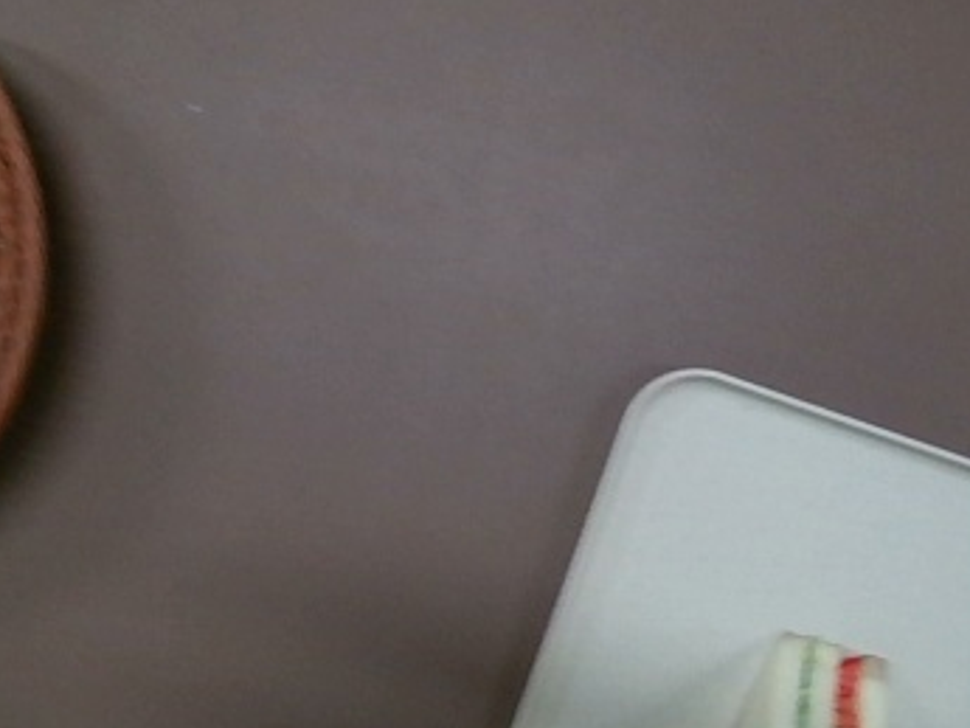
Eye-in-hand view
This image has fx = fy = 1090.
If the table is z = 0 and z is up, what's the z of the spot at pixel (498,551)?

Its height is 0 mm.

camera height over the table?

It's 510 mm up.

